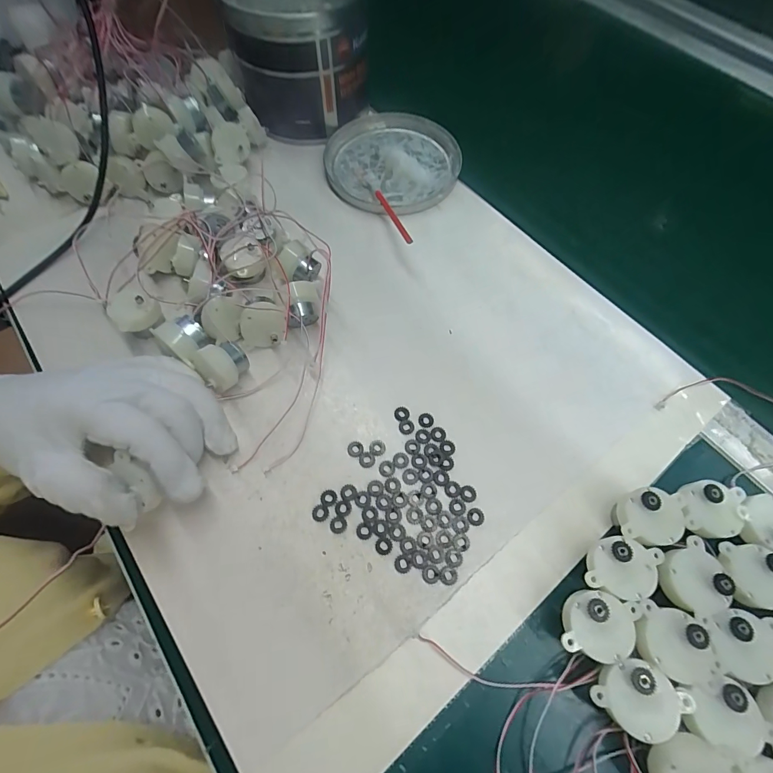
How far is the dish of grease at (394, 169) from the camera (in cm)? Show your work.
Opposite edges: (323, 163), (461, 163)
Actual span: about 13.7 cm
Span in pixels = 461 - 323 = 138 px
Focal length: about 380 px
Depth = focal length * actual span / span in pixels = 380 * 13.7 / 138 = 37.7 cm
